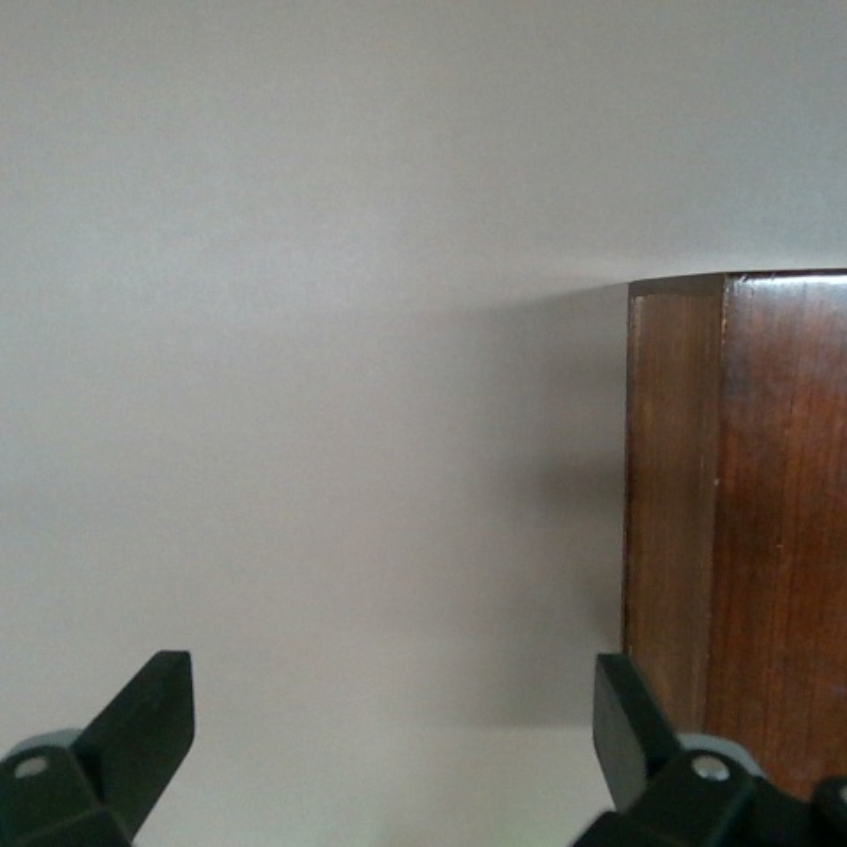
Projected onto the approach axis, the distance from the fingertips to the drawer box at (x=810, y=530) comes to 21.7 centimetres.
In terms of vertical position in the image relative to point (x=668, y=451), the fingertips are further down.
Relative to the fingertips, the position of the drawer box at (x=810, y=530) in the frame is higher.
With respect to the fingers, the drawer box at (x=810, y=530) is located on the right.
